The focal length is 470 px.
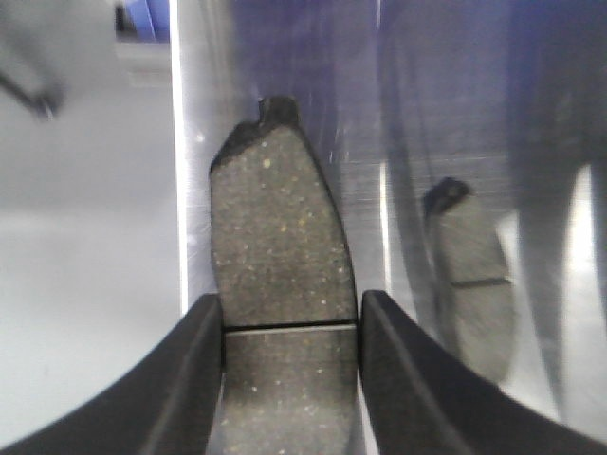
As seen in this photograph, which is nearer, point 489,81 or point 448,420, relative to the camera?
point 448,420

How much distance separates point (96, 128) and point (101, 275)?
0.343 m

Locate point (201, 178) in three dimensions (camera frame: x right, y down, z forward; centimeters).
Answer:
(-5.3, -1.9, 28.2)

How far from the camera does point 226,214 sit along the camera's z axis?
11.2 cm

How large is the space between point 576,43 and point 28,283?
3.780ft

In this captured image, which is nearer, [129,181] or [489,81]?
[489,81]

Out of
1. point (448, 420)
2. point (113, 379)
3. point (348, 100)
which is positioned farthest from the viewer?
point (113, 379)

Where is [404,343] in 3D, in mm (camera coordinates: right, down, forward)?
(22, 26, 91)

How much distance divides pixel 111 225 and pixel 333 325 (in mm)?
1059

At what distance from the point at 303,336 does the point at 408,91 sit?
22.2cm

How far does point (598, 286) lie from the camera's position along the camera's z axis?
27.5cm

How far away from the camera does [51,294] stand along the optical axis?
1095mm

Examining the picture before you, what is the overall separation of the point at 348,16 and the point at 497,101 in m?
0.108

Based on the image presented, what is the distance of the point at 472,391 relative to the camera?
0.249 feet

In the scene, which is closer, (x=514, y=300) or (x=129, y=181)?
(x=514, y=300)

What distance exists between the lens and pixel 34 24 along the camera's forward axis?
3.583ft

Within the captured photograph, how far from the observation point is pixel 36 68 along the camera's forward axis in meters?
1.083

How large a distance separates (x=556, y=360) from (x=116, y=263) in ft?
3.303

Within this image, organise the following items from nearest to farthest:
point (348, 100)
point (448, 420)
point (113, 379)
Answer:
1. point (448, 420)
2. point (348, 100)
3. point (113, 379)

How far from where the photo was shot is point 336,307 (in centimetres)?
11.1

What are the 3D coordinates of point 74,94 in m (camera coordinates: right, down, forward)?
(-0.502, -0.271, 1.103)

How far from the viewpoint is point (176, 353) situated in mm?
87

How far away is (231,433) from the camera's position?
0.368ft
